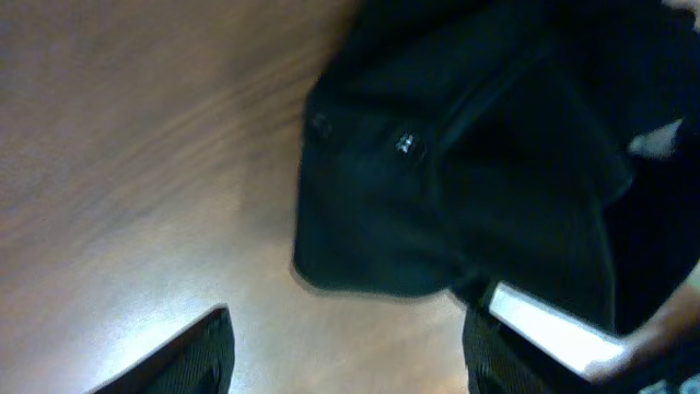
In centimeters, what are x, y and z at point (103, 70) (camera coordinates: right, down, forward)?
(-12.9, -6.6, 18.3)

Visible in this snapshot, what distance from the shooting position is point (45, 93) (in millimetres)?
182

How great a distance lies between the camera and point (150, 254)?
0.217m

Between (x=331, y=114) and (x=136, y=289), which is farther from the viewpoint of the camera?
(x=136, y=289)

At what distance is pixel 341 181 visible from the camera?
0.662ft

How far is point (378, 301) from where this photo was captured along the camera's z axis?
0.254 m

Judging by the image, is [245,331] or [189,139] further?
[245,331]

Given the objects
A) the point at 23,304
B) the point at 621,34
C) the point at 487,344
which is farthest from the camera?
the point at 23,304

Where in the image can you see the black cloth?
[459,164]

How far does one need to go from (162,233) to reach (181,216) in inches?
0.64

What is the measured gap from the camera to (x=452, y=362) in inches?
11.14

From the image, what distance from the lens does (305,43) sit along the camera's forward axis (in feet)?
0.636

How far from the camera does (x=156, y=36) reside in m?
0.182

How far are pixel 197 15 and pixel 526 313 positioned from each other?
0.302 m

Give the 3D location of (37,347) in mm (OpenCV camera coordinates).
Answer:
(-200, 96, 225)

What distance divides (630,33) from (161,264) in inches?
11.57

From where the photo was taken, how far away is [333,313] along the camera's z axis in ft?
0.824

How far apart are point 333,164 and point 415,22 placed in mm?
88
